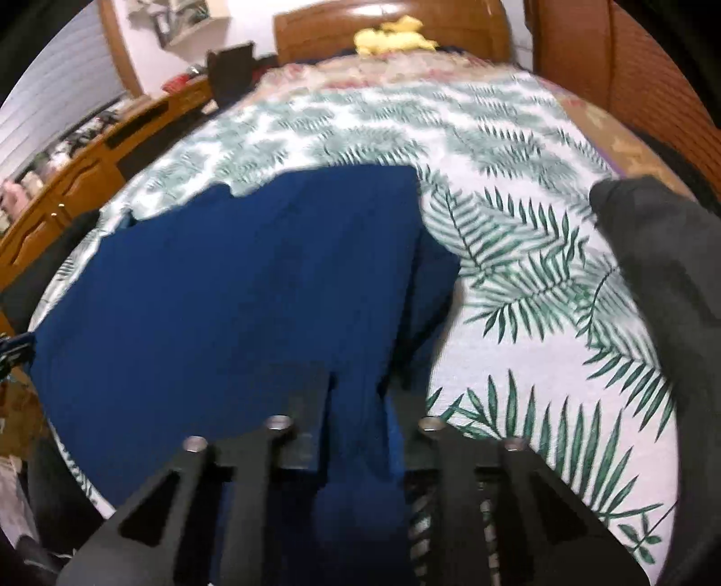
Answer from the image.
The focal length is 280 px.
### Is point 564,155 in excess of 0.11m from the lens? Return a boolean.
true

### camera to point 340,99 distance pls
Tell me briefly.
In camera coordinates, point 340,99 has a depth of 0.584m.

### distance camera point 201,163
Tell me briefly.
Along the camera's viewing axis, point 201,163 is 0.470m out.

### Estimate how far from the lens point 179,337 is. Tell me briefly.
The distance between the lens and point 179,337 is 0.157m.

### What's the z-distance of point 355,130 from the camera? Tell me briefly.
The scene depth at point 355,130 is 0.398m.

### Is point 169,257 more in the foreground than point 210,353? Return a boolean.
false

### I want to know how far point 210,353 is from point 564,155. Tell me briefly.
The straight-line distance between point 210,353 and point 564,155 is 0.455m.

